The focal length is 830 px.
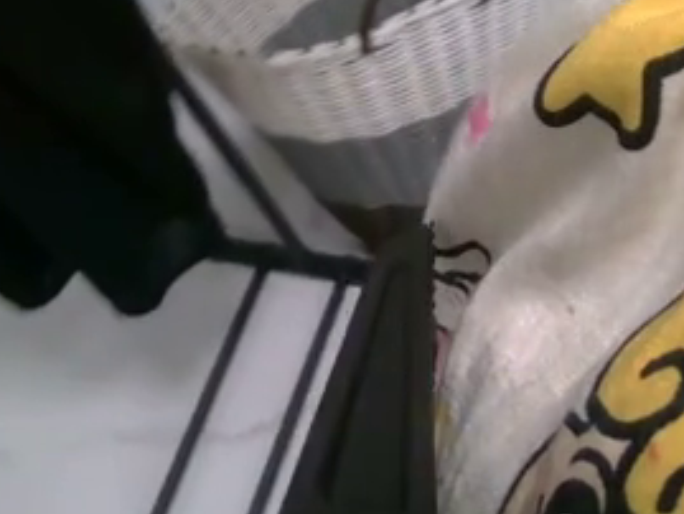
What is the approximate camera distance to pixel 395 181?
1.032 m

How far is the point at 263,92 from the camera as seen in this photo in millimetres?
937

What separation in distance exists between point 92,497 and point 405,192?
0.644m

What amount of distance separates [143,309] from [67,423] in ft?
1.443

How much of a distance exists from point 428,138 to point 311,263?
366mm

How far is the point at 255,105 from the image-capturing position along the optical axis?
966 millimetres

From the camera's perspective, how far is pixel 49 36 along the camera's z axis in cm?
71.7

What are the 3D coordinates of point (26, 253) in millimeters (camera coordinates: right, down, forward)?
(-330, -4, 900)

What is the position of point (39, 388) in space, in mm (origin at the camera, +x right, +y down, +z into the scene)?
(-480, 210, 1359)

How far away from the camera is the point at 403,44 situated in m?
0.874

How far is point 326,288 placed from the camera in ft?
4.247

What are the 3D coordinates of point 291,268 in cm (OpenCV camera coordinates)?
(-7.6, 1.7, 131.6)

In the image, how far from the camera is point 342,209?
3.712 feet

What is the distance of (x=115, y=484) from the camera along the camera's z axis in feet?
4.027

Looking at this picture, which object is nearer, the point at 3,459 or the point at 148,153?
the point at 148,153

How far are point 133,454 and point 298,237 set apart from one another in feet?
1.324

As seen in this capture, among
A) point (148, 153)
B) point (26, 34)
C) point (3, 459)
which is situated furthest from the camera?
point (3, 459)

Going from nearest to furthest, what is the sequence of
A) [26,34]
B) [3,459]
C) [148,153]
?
[26,34]
[148,153]
[3,459]

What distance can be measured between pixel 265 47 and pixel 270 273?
0.362 m

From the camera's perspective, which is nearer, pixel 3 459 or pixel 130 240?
pixel 130 240

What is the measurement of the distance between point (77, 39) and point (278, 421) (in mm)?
648

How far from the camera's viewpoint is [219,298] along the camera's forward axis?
1.344m
